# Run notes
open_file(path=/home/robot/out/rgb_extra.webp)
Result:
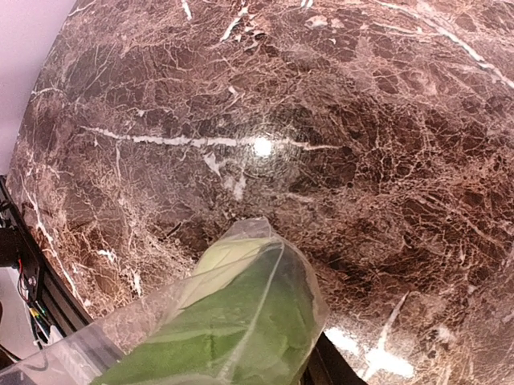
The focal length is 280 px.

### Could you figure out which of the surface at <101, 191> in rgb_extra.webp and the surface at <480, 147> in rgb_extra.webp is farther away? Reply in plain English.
That would be the surface at <101, 191> in rgb_extra.webp.

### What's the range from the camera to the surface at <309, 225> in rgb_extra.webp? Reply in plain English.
I'd estimate 0.161 metres.

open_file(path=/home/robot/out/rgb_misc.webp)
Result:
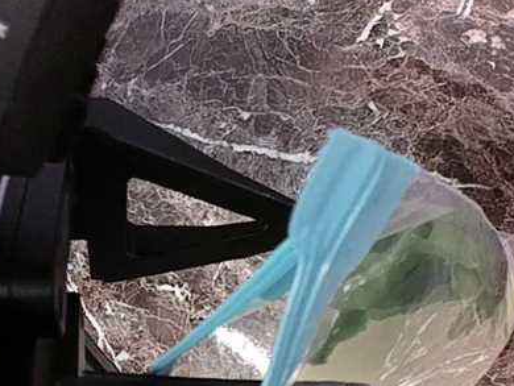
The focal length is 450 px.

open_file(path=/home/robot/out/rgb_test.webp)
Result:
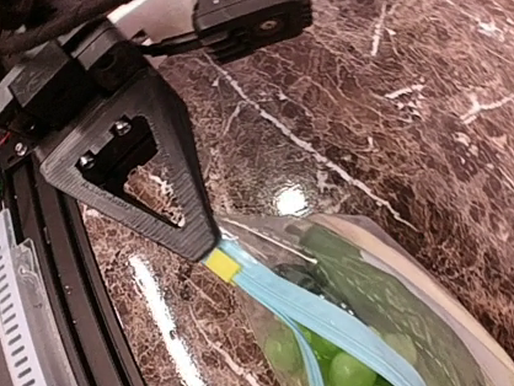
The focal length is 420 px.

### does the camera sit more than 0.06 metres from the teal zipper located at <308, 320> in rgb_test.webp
yes

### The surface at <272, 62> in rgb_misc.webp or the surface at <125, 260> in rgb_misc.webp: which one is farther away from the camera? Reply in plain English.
My answer is the surface at <272, 62> in rgb_misc.webp.

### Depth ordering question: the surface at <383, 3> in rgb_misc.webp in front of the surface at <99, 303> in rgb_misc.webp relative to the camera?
yes

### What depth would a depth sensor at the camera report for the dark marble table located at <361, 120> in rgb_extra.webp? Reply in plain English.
Maybe 0.154 metres.

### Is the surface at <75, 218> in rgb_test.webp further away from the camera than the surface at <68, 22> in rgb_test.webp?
yes

